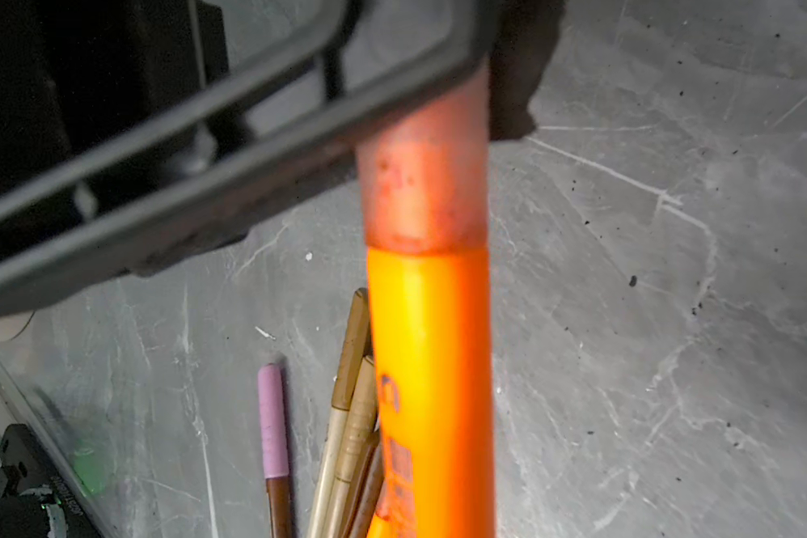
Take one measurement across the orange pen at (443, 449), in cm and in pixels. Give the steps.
True size ≈ 1.5 cm
Endpoints: (382, 451), (494, 449)
Apparent size = sqrt((494 - 382)^2 + (451 - 449)^2) = 112 px
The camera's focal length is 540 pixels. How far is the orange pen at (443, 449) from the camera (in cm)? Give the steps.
Distance = focal length * true size / apparent size = 540 * 1.5 / 112 = 7.2 cm
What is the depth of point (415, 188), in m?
0.063
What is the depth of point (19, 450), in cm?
42.5
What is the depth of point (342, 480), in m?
0.265
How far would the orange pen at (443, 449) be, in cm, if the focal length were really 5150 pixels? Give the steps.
Distance = focal length * true size / apparent size = 5150 * 1.5 / 112 = 69.0 cm
